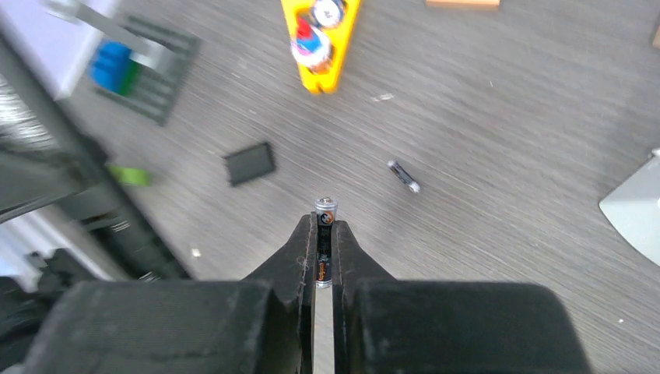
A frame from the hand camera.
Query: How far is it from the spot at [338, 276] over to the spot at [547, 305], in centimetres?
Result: about 5.5 cm
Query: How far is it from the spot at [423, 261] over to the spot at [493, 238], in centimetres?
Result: about 7.3 cm
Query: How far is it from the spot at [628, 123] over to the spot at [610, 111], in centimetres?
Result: about 1.8 cm
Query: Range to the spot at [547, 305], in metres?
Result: about 0.034 m
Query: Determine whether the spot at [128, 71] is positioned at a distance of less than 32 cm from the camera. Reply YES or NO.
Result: NO
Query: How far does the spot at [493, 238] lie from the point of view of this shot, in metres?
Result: about 0.335 m
